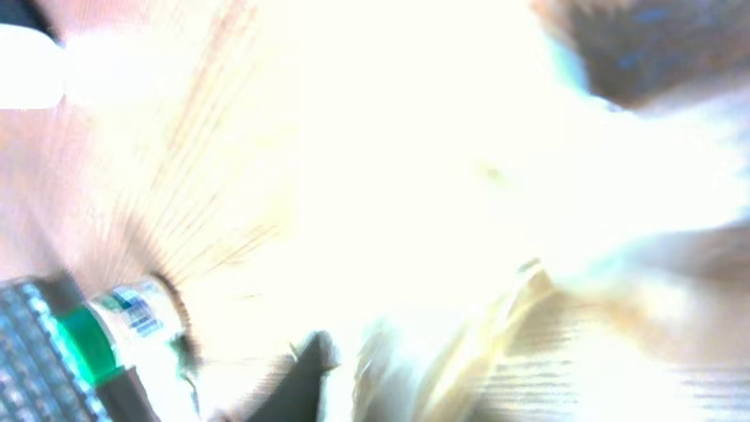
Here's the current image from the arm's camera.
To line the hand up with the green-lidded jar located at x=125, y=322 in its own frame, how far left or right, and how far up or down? Left by 21.0cm, then down by 14.9cm
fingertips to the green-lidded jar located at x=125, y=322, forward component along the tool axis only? Approximately 17.8cm
